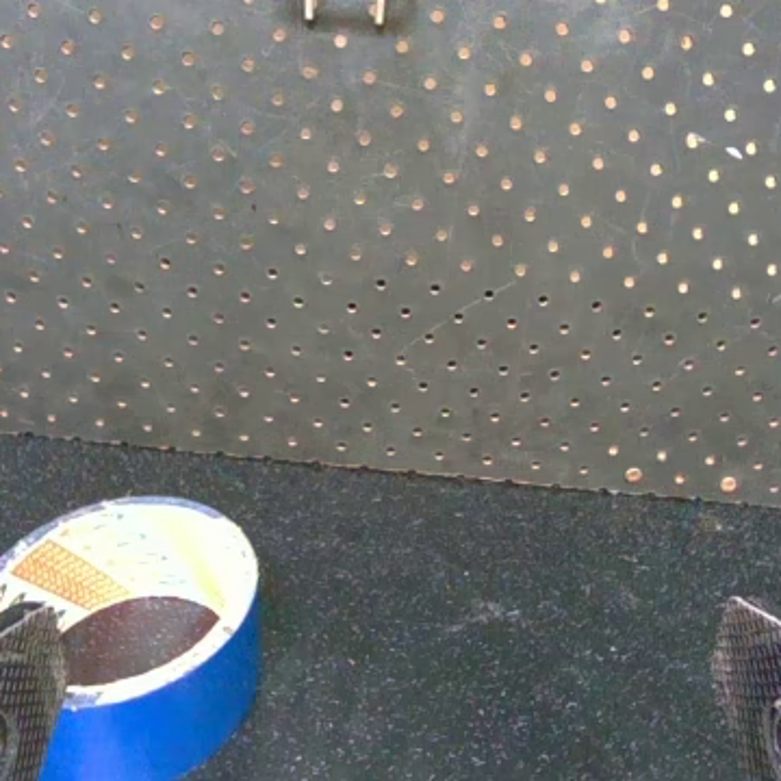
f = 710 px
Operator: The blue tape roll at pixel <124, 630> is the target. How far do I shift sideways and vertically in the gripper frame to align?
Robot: Shift 0.107 meters to the left and 0.138 meters down.
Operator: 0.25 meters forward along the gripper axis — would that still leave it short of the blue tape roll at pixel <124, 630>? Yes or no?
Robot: no
